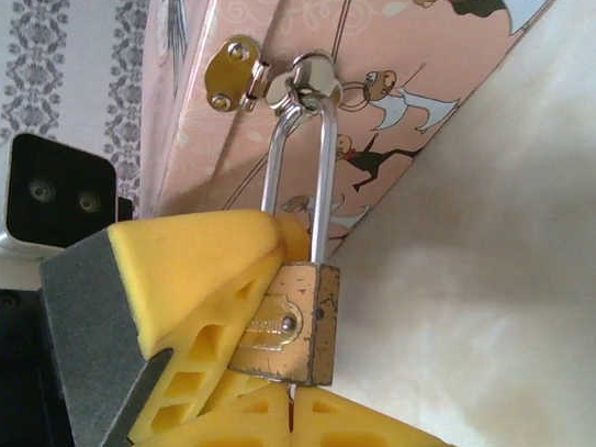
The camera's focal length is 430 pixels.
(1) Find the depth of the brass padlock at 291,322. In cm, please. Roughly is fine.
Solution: about 9 cm
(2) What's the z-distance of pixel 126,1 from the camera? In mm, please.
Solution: about 673 mm
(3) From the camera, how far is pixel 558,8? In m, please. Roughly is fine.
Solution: about 0.12 m
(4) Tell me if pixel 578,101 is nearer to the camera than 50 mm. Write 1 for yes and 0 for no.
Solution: 0
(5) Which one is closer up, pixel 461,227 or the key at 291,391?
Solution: the key at 291,391
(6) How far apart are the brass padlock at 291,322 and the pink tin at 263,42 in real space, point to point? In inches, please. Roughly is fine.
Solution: about 3 in
